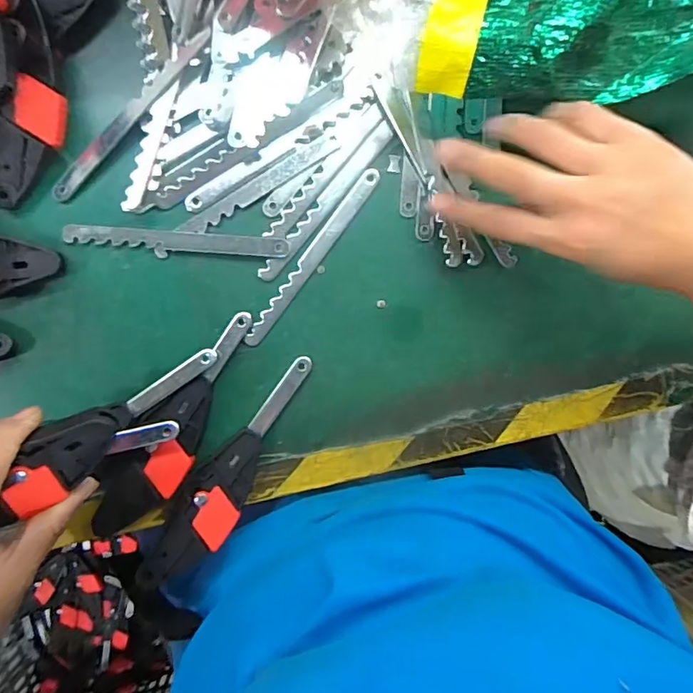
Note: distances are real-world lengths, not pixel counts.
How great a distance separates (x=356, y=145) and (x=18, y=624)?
3.295 ft

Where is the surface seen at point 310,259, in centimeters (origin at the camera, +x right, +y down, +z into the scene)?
(-2.5, -6.1, 35.8)

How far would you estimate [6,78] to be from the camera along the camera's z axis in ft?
0.91

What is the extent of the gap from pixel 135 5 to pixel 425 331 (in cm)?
27.8

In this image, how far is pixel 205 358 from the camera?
1.132ft

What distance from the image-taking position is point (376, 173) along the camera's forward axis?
0.36 metres

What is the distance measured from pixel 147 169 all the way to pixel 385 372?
0.686 feet

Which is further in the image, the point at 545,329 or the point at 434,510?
the point at 545,329

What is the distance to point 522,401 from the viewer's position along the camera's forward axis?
38.0 cm

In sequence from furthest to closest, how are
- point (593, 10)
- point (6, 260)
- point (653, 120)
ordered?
point (653, 120) → point (6, 260) → point (593, 10)

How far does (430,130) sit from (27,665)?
1086 millimetres

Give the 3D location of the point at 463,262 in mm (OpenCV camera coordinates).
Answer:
(83, -60, 364)

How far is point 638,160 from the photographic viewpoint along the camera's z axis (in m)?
0.28

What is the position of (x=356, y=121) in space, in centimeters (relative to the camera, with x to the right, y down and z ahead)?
(0.7, -15.5, 35.3)

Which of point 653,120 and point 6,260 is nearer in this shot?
point 6,260

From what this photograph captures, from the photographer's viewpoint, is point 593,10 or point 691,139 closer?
point 593,10

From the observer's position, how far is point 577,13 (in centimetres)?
27.6

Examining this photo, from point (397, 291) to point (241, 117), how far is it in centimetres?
15.4

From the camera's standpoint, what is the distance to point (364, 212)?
14.17 inches

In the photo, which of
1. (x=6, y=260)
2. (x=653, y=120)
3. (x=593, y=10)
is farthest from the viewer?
(x=653, y=120)

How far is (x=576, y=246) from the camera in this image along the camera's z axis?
29.4 centimetres

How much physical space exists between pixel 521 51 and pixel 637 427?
2.321ft

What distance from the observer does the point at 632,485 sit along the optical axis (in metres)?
0.85
